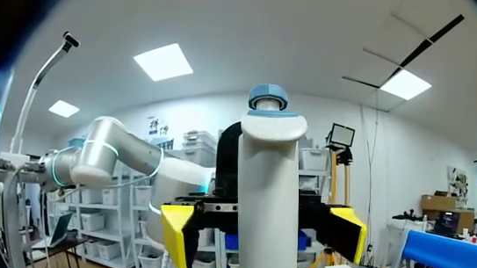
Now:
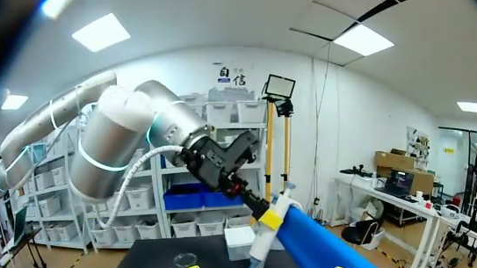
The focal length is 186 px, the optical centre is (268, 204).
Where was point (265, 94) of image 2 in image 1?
[330, 143]
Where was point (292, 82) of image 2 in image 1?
[352, 131]
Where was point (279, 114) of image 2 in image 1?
[338, 162]
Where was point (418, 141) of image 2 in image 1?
[457, 179]
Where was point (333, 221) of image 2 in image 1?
[384, 267]
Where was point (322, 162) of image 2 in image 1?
[375, 209]
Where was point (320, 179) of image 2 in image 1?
[372, 226]
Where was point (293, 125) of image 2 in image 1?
[351, 173]
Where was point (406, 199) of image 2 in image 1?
[454, 238]
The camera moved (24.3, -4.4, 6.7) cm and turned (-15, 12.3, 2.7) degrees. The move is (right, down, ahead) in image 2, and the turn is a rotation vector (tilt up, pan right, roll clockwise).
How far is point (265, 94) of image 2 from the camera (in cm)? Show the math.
Same point in image 1: (330, 143)
Lens distortion: too large to triangulate
Depth ≈ 150.0 cm
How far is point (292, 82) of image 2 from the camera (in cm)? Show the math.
Same point in image 1: (352, 131)
Lens distortion: too large to triangulate
Depth ≈ 149.7 cm
